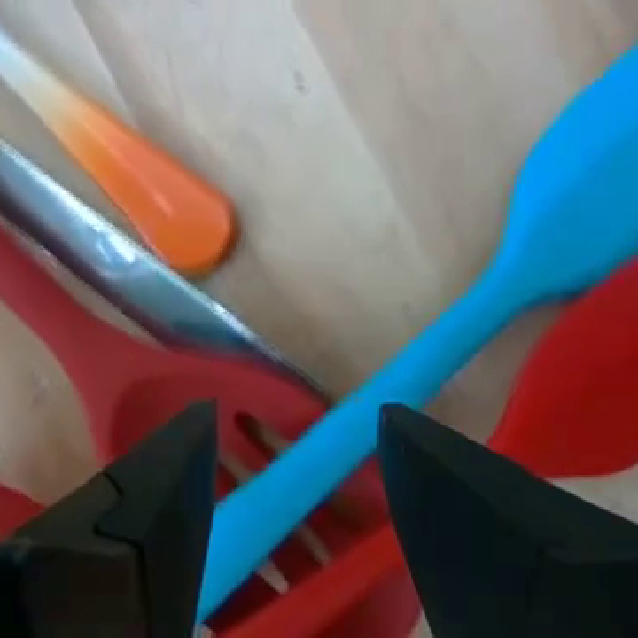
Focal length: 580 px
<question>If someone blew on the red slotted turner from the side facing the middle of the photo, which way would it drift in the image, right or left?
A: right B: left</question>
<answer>B</answer>
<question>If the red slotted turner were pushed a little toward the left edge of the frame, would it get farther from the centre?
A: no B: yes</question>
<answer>B</answer>
